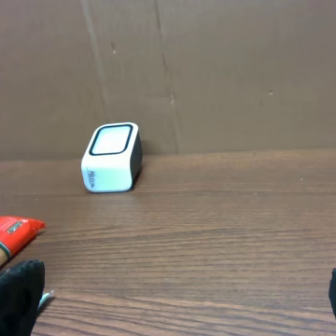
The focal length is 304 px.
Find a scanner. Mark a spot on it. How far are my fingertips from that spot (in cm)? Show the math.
Where the fingertips would meet: pixel (186, 278), depth ≈ 9.5 cm
Scanner: pixel (112, 157), depth ≈ 52.5 cm
Forward = object depth - fingertip depth = 52.5 - 9.5 = 43.0 cm
Right of the fingertips ≈ -12.8 cm
Down from the fingertips ≈ -5.1 cm
Distance = √(forward² + right² + down²) = √(43.0² + (-12.8)² + (-5.1)²) = 45.2 cm
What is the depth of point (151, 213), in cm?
46.9
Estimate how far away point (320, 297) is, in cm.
29.7
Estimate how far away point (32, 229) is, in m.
0.434
